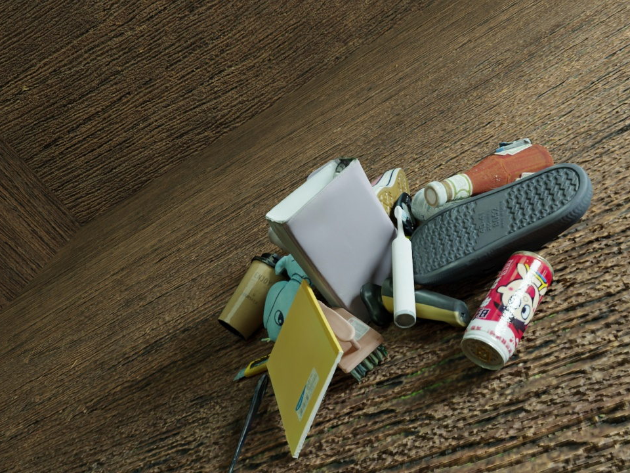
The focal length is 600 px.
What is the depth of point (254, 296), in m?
0.99
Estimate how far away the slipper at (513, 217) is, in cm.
74.9
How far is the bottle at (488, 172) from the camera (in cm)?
83.5
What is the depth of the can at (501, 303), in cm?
65.4
